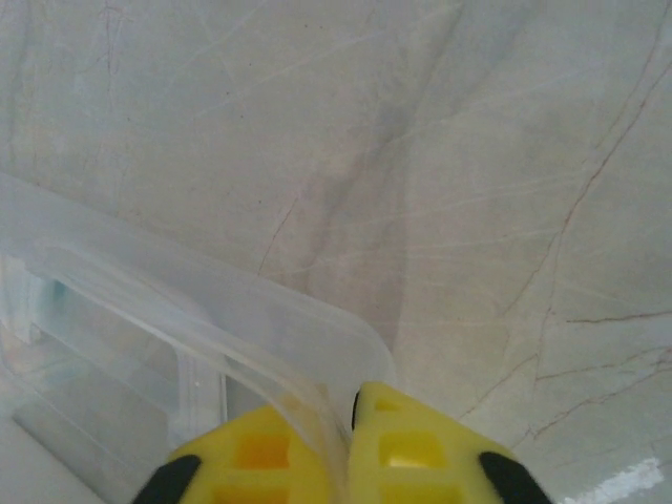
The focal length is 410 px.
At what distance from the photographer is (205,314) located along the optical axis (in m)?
0.156

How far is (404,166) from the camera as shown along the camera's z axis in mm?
106

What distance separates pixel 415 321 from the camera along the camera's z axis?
11.4 cm

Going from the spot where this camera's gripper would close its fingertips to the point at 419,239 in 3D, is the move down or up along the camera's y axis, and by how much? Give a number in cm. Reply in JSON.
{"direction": "up", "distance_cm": 3.9}

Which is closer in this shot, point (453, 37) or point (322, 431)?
point (322, 431)

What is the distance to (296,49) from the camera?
11.4cm

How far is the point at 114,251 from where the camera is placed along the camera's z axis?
177 mm

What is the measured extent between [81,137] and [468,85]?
0.515 feet

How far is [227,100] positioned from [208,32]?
0.071 ft

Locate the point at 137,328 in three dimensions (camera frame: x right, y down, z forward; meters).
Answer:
(-0.086, 0.033, 0.181)

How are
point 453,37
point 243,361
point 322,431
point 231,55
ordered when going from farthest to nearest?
point 243,361
point 231,55
point 453,37
point 322,431

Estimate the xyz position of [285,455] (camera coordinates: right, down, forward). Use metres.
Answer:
(-0.008, 0.034, 0.069)

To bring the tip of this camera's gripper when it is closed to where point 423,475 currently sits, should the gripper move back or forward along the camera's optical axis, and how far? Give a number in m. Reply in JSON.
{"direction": "back", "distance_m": 0.035}

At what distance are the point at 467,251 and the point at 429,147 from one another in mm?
28

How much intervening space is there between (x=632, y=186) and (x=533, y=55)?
0.112ft

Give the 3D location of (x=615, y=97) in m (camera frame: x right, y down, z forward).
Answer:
(0.057, -0.031, 0.082)

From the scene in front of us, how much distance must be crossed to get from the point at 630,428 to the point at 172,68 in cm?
16.5

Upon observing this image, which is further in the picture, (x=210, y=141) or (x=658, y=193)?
(x=210, y=141)

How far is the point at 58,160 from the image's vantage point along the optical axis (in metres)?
0.183

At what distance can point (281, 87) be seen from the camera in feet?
0.391

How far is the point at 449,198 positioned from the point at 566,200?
0.084 feet

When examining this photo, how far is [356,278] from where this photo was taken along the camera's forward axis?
0.120 metres

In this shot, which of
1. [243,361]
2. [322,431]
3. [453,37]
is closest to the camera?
[322,431]

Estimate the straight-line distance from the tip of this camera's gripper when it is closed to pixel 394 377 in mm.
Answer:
33

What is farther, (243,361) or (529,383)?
(243,361)

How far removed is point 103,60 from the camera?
155 mm

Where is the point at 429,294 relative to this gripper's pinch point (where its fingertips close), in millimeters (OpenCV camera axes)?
(25, -24, 17)
